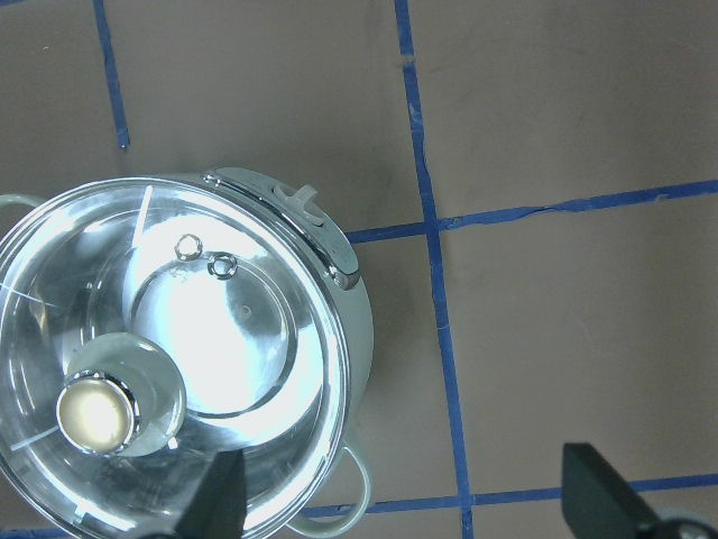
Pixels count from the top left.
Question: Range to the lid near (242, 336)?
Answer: 40.2 cm

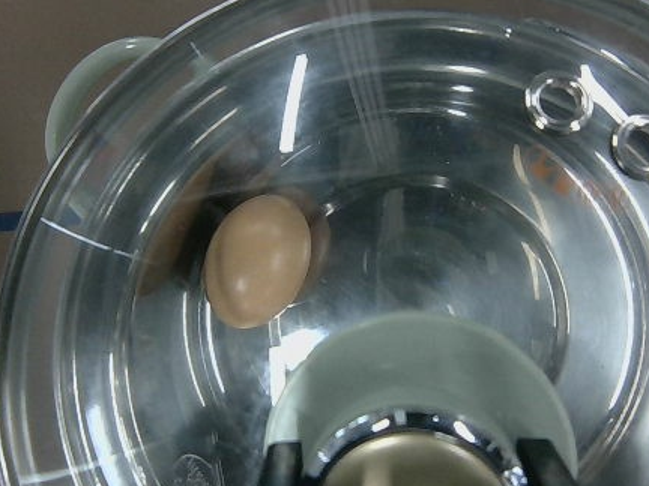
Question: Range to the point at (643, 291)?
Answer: 26.0 cm

